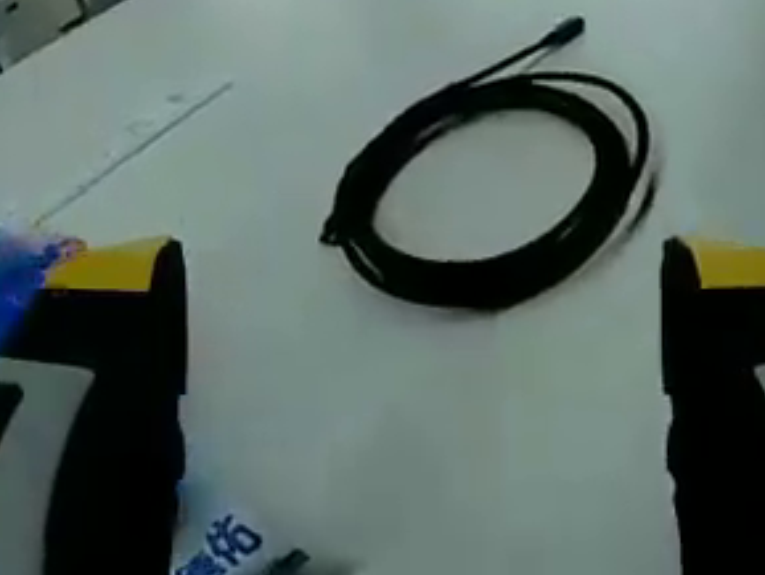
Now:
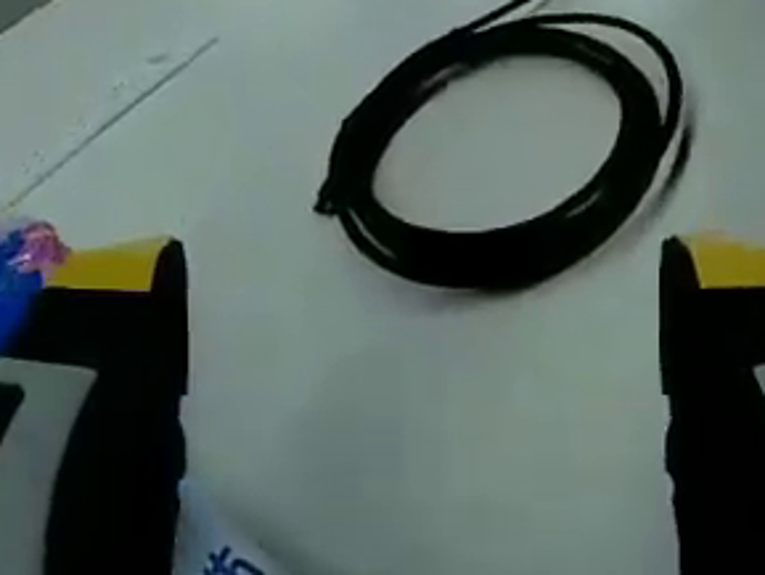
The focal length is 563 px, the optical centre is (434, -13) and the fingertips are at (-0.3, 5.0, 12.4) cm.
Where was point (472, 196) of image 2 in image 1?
[463, 230]
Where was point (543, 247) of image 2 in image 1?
[524, 274]
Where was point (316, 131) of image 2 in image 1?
[323, 172]
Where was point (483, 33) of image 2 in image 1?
[478, 87]
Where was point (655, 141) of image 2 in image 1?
[625, 182]
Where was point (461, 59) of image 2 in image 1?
[457, 112]
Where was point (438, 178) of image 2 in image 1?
[433, 215]
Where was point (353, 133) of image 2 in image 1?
[357, 175]
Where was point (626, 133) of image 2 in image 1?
[599, 176]
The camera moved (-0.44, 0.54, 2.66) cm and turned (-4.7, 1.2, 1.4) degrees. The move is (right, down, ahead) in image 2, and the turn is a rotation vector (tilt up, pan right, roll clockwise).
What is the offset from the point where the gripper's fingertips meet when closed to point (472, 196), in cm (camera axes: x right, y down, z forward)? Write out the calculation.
In image 1: (463, 230)
Lens distortion: too large to triangulate
Estimated depth ~ 18.5 cm
Right of the camera ~ 1.3 cm
Down from the camera ~ 7.2 cm
Offset = (right, down, depth) - fingertips = (1.3, 7.2, 18.5) - (-0.3, 5.0, 12.4) = (1.6, 2.2, 6.1) cm
Between the fingers? no
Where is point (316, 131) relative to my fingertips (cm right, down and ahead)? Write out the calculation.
In image 1: (323, 172)
Lens distortion: small
With the camera's turn undone = (323, 172) rotated by (4.7, -1.2, -1.4) degrees = (317, 125)
Parallax in y = 125 - 131 = -6 px, too small to triangulate
Estimated depth ~ 24.9 cm
Right of the camera ~ -5.4 cm
Down from the camera ~ 6.6 cm
Offset = (right, down, depth) - fingertips = (-5.4, 6.6, 24.9) - (-0.3, 5.0, 12.4) = (-5.1, 1.6, 12.5) cm
Between the fingers? no
